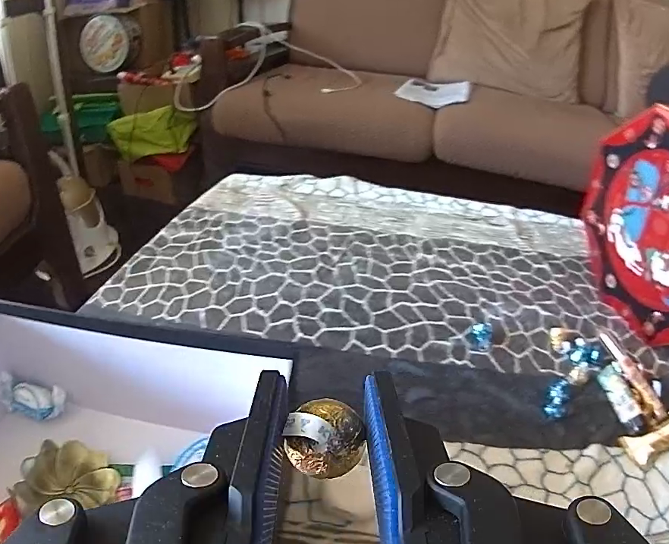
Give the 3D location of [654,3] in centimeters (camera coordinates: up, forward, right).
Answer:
(99.0, 121.9, 120.0)

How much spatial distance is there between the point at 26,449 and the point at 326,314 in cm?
33.0

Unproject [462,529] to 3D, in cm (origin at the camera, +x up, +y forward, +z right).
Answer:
(-4.1, 6.5, 2.1)

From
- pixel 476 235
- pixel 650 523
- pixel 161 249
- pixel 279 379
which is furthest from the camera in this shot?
pixel 476 235

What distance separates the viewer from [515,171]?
1133 mm

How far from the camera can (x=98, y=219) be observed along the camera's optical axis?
1.251 m

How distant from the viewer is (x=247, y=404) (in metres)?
0.326

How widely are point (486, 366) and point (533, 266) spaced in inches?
8.30

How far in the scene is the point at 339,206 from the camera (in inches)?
27.48

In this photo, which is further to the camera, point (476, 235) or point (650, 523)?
point (476, 235)

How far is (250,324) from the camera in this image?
0.479 metres

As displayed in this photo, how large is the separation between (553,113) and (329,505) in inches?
50.31

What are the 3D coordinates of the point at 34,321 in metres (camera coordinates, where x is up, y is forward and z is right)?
(-0.039, 0.311, -0.234)

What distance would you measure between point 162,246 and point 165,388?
1.008 ft

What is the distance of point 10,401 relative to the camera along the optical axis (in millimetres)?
342

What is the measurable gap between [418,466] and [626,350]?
1.610 ft

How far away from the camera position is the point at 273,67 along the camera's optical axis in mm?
1419

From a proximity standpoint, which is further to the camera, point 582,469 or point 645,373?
point 645,373

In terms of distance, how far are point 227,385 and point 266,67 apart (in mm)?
1308

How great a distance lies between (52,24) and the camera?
3.316 feet

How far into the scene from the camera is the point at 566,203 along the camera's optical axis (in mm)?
1147

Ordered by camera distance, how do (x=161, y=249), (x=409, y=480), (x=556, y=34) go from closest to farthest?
(x=409, y=480)
(x=161, y=249)
(x=556, y=34)

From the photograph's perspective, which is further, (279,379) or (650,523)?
(650,523)
